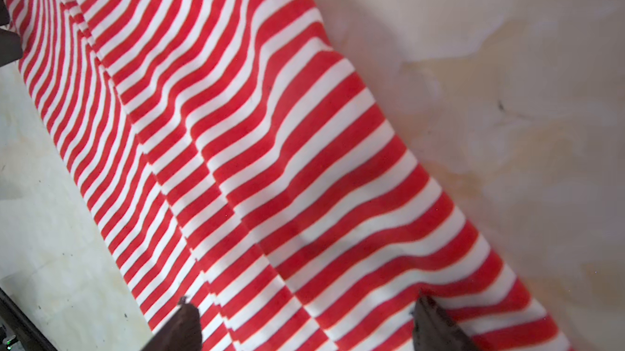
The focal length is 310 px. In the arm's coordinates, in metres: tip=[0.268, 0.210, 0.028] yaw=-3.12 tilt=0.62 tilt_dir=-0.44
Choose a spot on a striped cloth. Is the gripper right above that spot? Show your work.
Striped cloth: at (264, 203)
Spot straight below the gripper: (331, 298)
Error right in the picture ≈ -0.027 m
Error up in the picture ≈ 0.026 m
Picture right, in the arm's axes = (cos(yaw), sin(yaw)) = (cos(-3.12), sin(-3.12)) = (-1.000, -0.022)
Picture up, in the arm's axes = (-sin(yaw), cos(yaw)) = (0.022, -1.000)
Move = error right * picture right + error up * picture up = -0.027 * (-1.000, -0.022) + 0.026 * (0.022, -1.000) = (0.028, -0.025) m
Goal = tip + move = (0.268, 0.210) + (0.028, -0.025) = (0.296, 0.185) m
Distance to move = sqrt(0.028^2 + (-0.025)^2) = 0.038 m
Lined up (within 0.02 m)? 0.038 >= 0.02, so no
